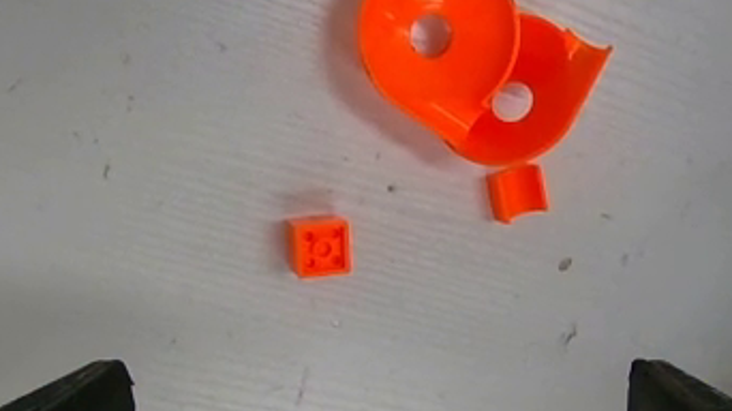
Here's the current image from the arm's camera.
- Looking at the orange disc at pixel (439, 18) and the small orange stub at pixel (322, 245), which would measure shorter in length if you took a ruler to it?
= small orange stub
- Using the small orange stub as the anchor, which vertical direction in the image is the orange disc? Answer up or down.
= up
- To put the orange disc where the small orange stub is, should it go right or left in the photo?
= left
